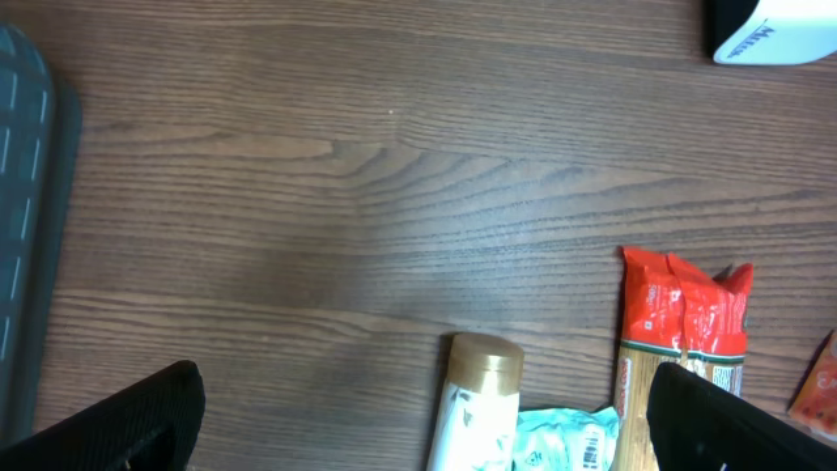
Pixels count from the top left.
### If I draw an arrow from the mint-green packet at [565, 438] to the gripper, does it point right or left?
left

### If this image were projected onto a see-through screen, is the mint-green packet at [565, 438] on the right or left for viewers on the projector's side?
right

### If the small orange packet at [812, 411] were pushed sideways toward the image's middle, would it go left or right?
left

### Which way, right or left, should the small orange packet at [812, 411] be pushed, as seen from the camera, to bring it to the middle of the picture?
left

